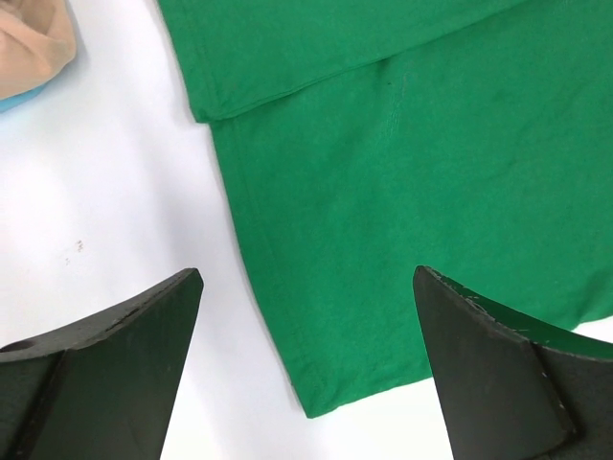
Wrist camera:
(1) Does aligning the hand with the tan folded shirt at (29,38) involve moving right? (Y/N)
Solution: N.
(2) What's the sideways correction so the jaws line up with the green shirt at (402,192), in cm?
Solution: 6.7 right
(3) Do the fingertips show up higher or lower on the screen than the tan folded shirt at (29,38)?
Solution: Lower.
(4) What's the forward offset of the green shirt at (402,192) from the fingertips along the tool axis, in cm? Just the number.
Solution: 9.3
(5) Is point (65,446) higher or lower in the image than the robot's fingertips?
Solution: Lower.
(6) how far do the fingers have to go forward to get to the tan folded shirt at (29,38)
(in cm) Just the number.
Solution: 13.8
